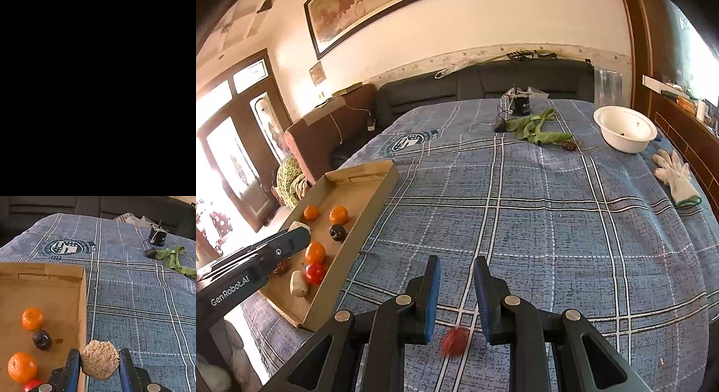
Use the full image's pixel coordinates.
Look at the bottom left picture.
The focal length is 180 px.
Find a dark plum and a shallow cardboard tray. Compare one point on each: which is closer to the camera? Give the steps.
Dark plum: at (42, 340), depth ≈ 21.3 cm
Shallow cardboard tray: at (82, 315), depth ≈ 25.1 cm
Compare the depths: 21.3 < 25.1
Closer to the camera: dark plum
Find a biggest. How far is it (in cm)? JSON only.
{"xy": [22, 367], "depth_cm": 17.2}
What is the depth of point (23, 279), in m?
0.323
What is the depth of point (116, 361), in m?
0.116
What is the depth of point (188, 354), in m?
0.254
